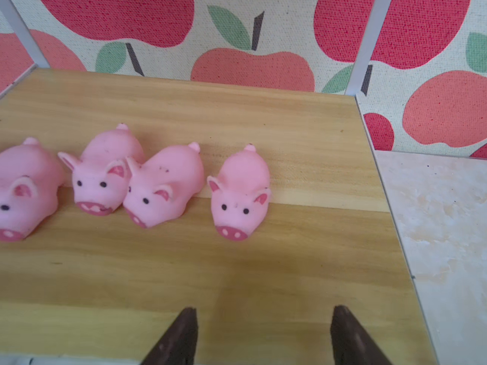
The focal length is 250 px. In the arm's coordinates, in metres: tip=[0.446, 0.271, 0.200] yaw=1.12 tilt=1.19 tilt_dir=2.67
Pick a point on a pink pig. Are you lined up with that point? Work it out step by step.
Pink pig: at (241, 185)
Going straight down, the gripper lands at: (258, 333)
Error right in the image ≈ -0.010 m
Error up in the image ≈ 0.057 m
Image right, in the arm's axes = (cos(yaw), sin(yaw)) = (cos(1.12), sin(1.12)) = (0.436, 0.900)
Image up, in the arm's axes = (-sin(yaw), cos(yaw)) = (-0.900, 0.436)
Move = error right · image right + error up · image up = -0.010 · (0.436, 0.900) + 0.057 · (-0.900, 0.436) = (-0.056, 0.016) m
Goal = tip + move = (0.446, 0.271) + (-0.056, 0.016) = (0.390, 0.287) m
Distance to move = √((-0.056)² + 0.016²) = 0.058 m
Lined up (within 0.02 m)? 0.058 ≥ 0.02, so no
